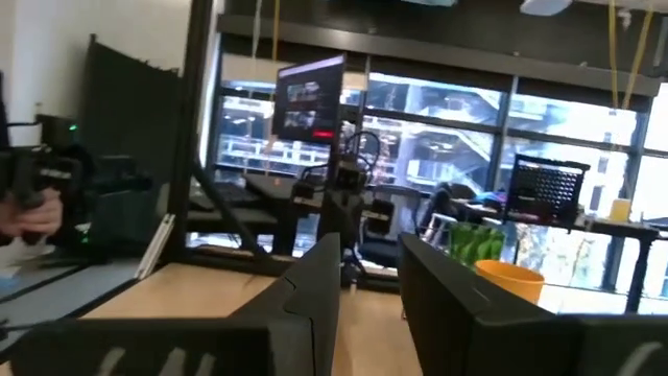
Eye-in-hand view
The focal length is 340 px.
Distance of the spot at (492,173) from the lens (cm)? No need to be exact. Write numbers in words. Three hundred ninety-seven centimetres
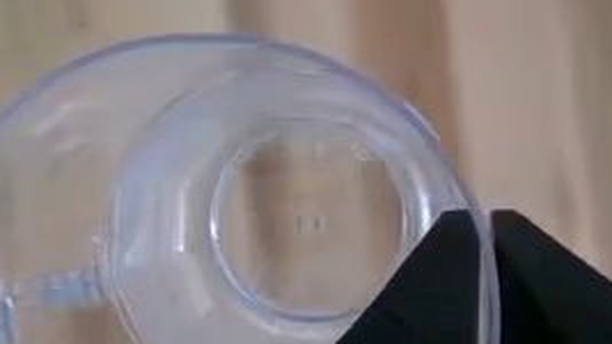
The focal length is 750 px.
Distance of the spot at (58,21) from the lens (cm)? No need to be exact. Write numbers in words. Twenty-nine centimetres
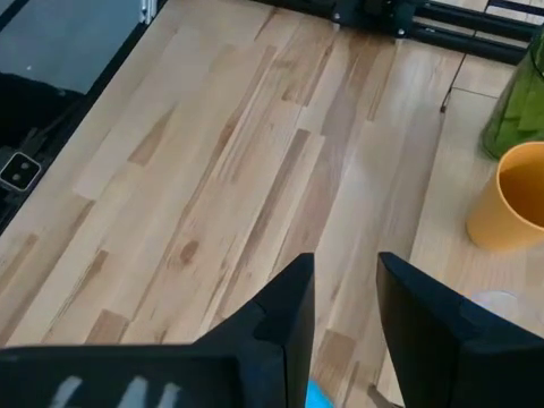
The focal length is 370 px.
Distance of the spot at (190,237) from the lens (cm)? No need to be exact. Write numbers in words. Fifty centimetres
